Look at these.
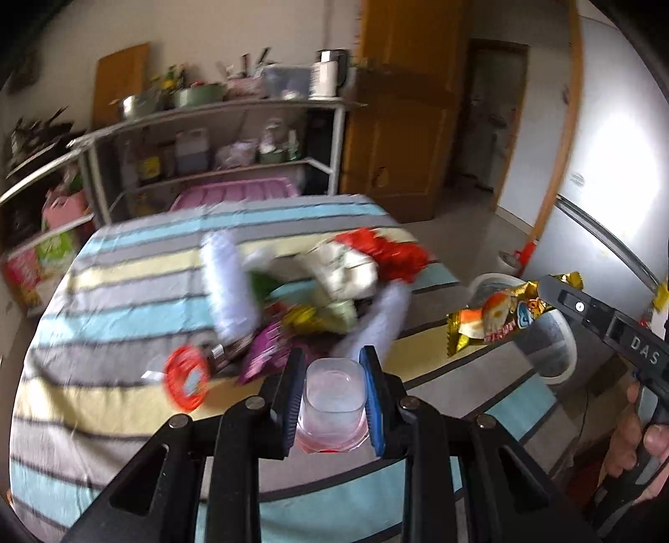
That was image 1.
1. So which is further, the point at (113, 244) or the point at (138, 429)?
The point at (113, 244)
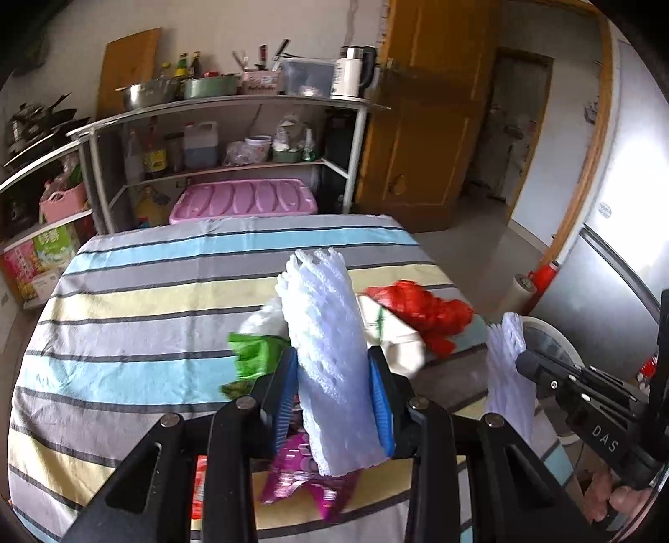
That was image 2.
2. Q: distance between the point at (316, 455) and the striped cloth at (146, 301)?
25.1 cm
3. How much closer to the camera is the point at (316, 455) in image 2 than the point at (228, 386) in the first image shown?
8.9 cm
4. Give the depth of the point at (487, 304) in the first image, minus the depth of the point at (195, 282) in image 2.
-14.7 cm
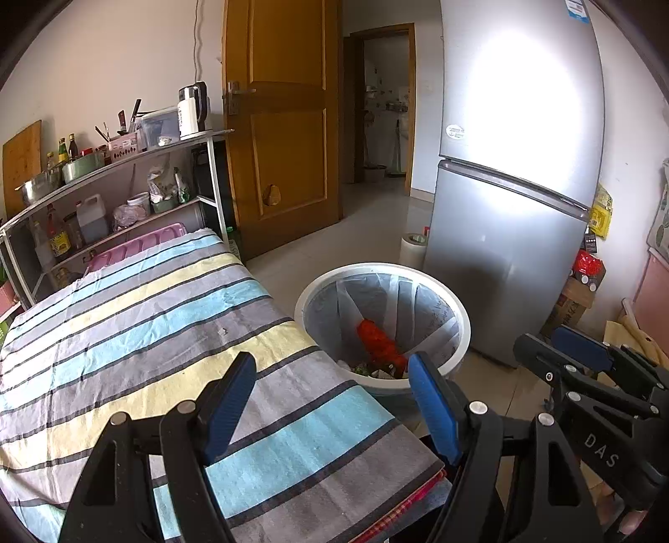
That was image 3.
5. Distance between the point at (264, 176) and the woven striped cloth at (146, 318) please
115.8 cm
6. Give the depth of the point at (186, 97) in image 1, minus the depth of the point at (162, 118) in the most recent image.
-15.8 cm
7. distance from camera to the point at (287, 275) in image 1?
29.1 cm
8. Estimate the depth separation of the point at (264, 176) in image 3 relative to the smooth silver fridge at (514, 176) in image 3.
74.1 cm
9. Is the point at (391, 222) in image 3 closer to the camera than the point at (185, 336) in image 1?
No
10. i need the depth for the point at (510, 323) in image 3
66.8 cm
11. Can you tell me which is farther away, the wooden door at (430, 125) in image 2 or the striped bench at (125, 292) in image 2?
The wooden door
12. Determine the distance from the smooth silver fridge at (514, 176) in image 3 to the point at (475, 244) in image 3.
24.1 cm
